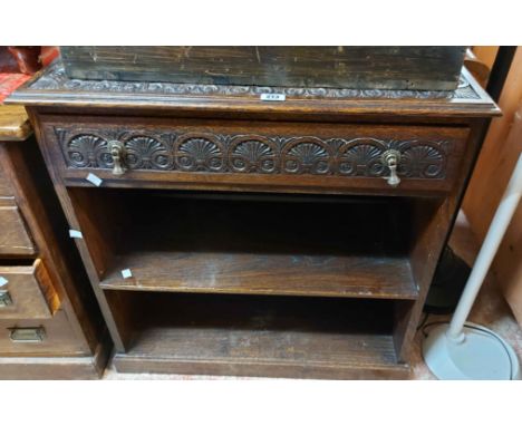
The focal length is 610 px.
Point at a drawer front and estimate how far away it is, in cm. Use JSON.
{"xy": [261, 152], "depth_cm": 104.2}
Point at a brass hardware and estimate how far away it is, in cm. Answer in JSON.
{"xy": [392, 165], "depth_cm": 101.7}
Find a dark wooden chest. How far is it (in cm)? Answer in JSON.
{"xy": [276, 66], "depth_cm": 100.3}
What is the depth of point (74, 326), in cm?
136.8
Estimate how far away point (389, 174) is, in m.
1.049
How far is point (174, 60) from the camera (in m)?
1.009
